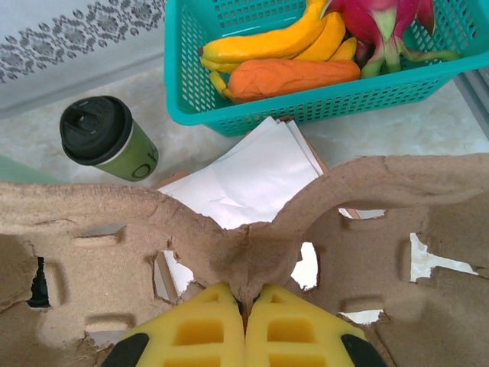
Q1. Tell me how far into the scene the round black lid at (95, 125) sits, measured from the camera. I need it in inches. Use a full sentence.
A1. The camera sees the round black lid at (95, 125) at a depth of 13.3in.

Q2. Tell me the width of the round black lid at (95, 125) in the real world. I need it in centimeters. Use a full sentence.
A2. To fit around the round black lid at (95, 125), the fingers should spread 8.1cm.

